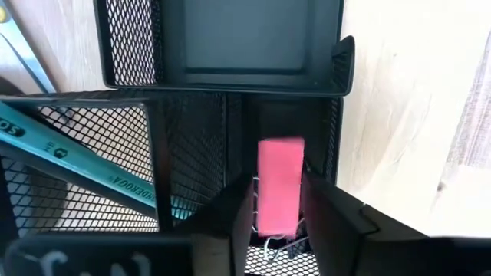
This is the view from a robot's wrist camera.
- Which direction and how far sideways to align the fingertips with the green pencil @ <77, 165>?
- In the left-right direction, the green pencil @ <77, 165> is displaced from the claw by 0.060 metres to the left.
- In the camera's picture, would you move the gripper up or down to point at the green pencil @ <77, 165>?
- In the camera picture, the jaws need to travel toward the green pencil @ <77, 165> by going up.
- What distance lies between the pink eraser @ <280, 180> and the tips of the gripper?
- Straight-line range from the fingertips to the pink eraser @ <280, 180>: 0.010 metres.
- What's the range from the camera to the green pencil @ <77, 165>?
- The distance between the lens and the green pencil @ <77, 165> is 0.072 metres.
